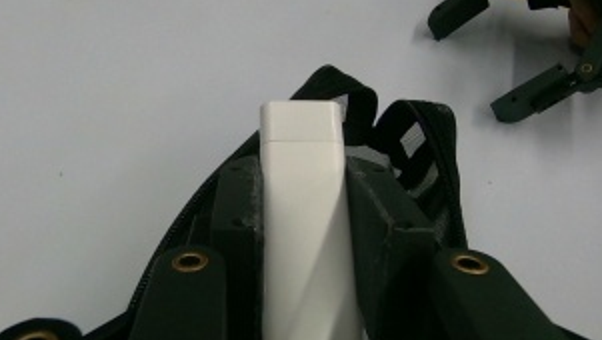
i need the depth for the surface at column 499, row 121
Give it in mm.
275 millimetres.
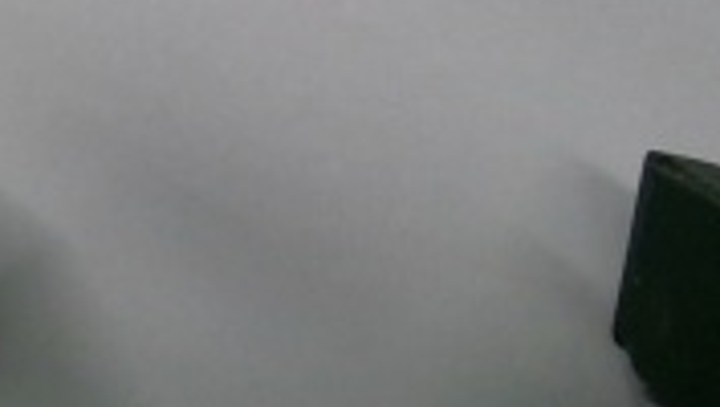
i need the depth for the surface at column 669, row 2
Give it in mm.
133 millimetres.
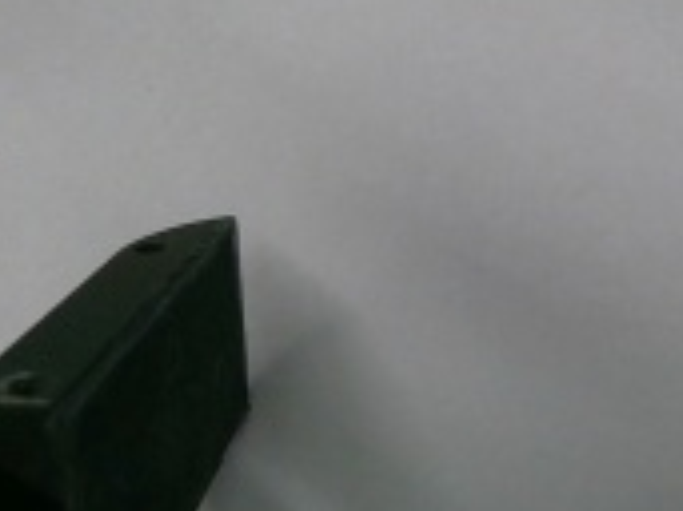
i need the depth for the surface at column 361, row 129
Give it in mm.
106 millimetres.
